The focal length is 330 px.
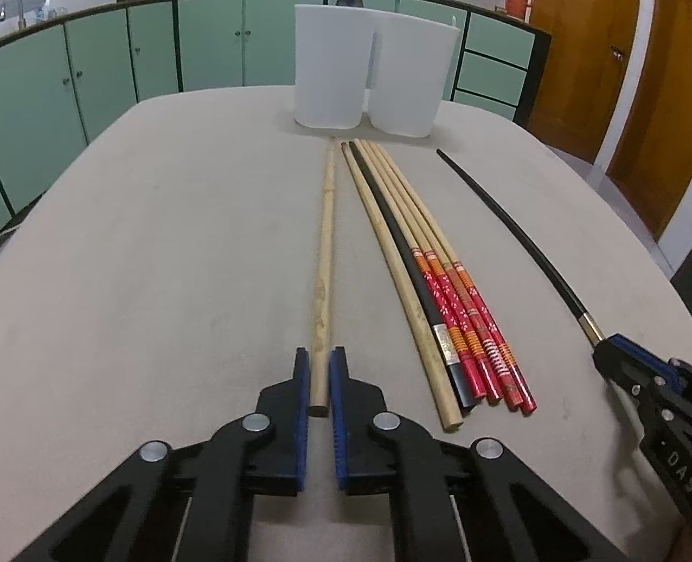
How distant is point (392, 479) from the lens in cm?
6.9

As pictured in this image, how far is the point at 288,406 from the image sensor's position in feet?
0.302

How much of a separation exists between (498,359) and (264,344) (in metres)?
0.103

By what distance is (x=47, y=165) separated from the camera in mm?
906

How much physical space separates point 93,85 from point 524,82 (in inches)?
85.14

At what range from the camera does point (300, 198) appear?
0.210 metres

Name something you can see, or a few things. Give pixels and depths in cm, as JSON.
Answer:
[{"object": "beige table", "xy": [156, 255], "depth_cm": 16.1}, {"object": "plain wooden chopstick", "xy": [326, 261], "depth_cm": 17.1}]

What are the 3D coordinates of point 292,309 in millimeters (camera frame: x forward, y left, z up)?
(149, 24, -13)

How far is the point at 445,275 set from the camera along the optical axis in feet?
0.555

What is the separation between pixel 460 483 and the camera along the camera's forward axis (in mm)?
68

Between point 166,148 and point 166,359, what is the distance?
218 millimetres

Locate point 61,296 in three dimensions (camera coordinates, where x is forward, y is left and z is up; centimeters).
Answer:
(13.1, 15.3, -1.0)

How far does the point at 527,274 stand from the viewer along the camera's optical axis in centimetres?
18.6

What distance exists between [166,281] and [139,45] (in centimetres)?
190.5

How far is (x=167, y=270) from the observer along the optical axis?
15.5 cm

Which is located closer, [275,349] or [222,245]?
[275,349]

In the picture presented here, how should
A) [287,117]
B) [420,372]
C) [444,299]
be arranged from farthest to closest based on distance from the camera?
1. [287,117]
2. [444,299]
3. [420,372]

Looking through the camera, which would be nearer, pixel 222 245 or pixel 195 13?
pixel 222 245
